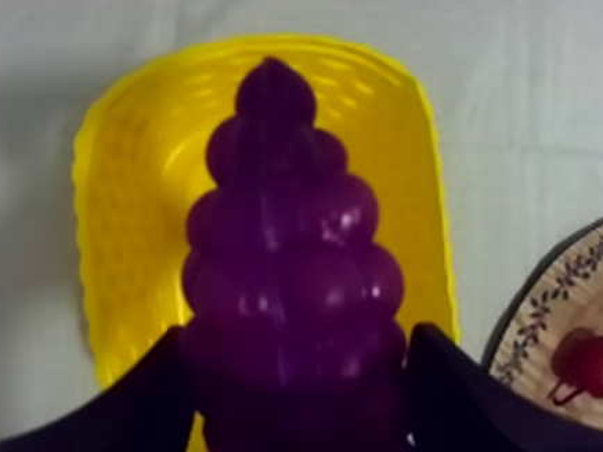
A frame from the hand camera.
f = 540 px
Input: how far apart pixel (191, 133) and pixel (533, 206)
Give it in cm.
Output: 26.4 centimeters
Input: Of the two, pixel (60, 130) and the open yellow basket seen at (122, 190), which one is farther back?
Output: pixel (60, 130)
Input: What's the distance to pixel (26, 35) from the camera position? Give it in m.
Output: 0.366 meters
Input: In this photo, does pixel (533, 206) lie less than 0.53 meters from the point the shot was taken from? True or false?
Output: true
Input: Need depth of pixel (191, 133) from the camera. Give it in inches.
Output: 14.4 inches
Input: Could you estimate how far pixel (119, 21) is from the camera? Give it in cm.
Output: 37.2 centimeters
